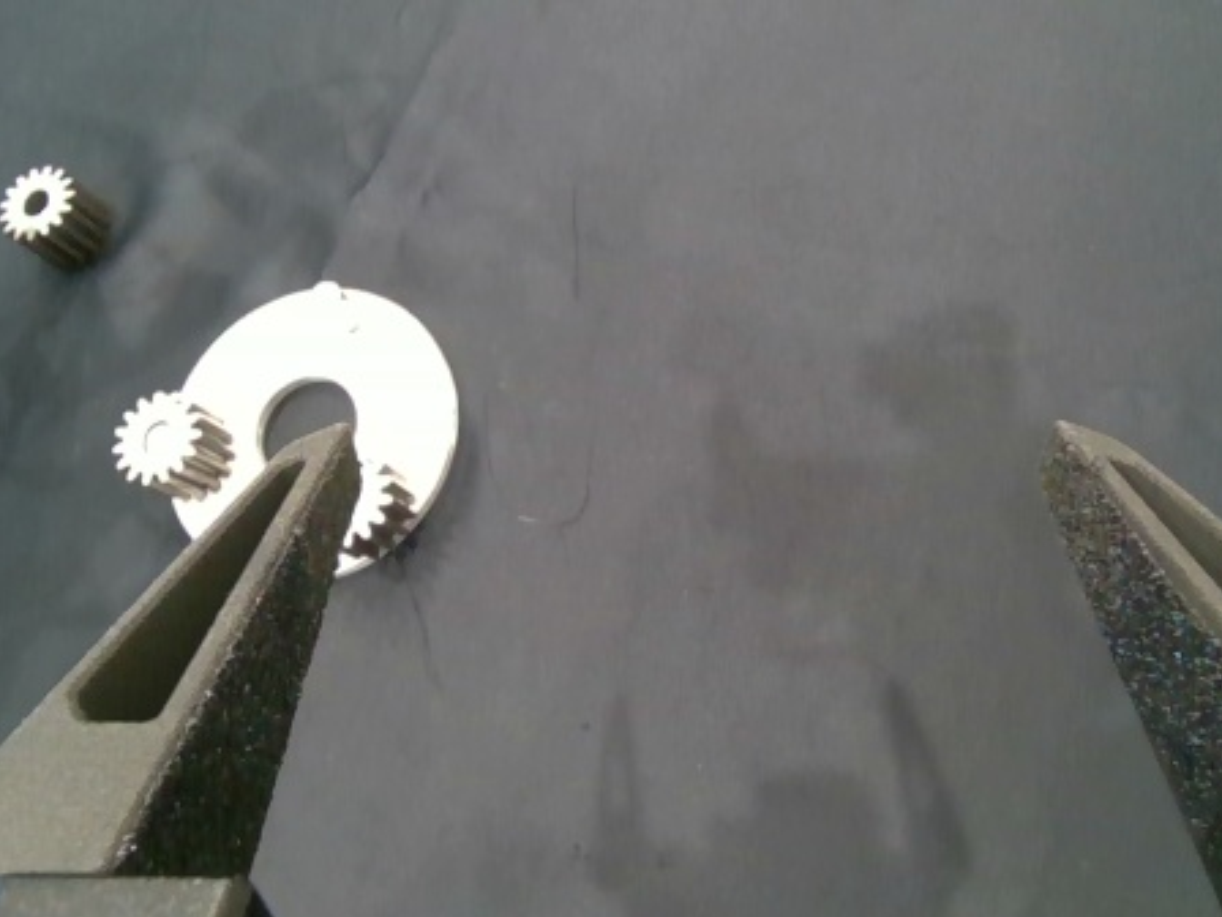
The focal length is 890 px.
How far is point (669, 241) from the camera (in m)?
0.40
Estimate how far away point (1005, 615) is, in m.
0.33
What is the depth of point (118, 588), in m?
0.40
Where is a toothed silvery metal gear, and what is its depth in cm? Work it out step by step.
Pixel: (55, 216)
Edges: (32, 250), (83, 186)
Size in pixels = √((83 − 32)² + (250 − 186)²) = 82 px
Actual size ≈ 4.1 cm
Distance = focal length × actual size ÷ size in pixels = 890 × 4.1 ÷ 82 = 44.5 cm
